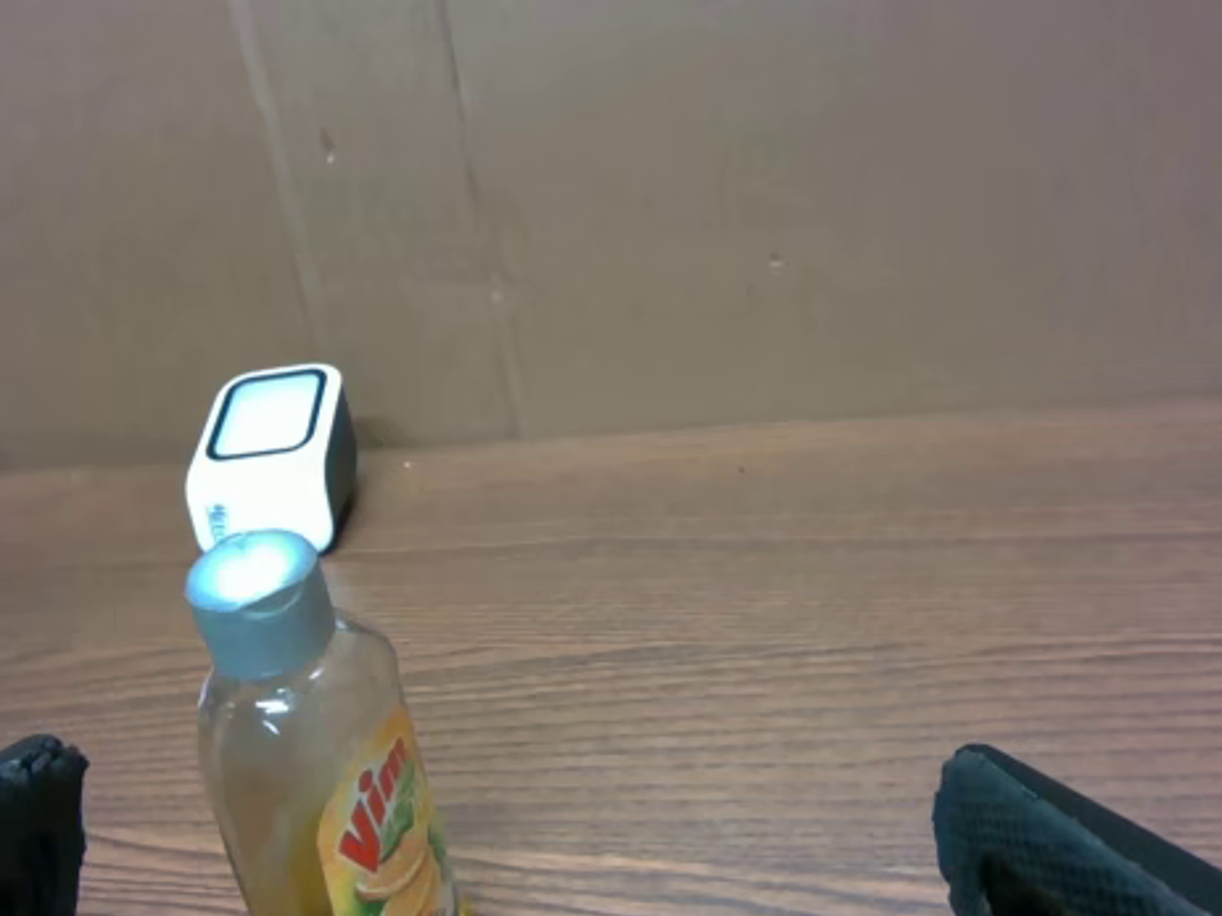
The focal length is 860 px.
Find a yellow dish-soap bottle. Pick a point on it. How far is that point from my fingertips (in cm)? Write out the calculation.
Where the fingertips would meet: at (526, 786), depth ≈ 9.5 cm
Yellow dish-soap bottle: at (328, 817), depth ≈ 21.5 cm
Ahead = object depth - fingertip depth = 21.5 - 9.5 = 12.0 cm
Right of the fingertips ≈ -5.0 cm
Down from the fingertips ≈ 5.2 cm
Straight-line distance = sqrt(ahead^2 + right^2 + down^2) = sqrt(12.0^2 + (-5.0)^2 + 5.2^2) = 14.0 cm
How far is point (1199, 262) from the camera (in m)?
0.52
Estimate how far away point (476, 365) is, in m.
0.64
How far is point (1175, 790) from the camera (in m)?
0.29
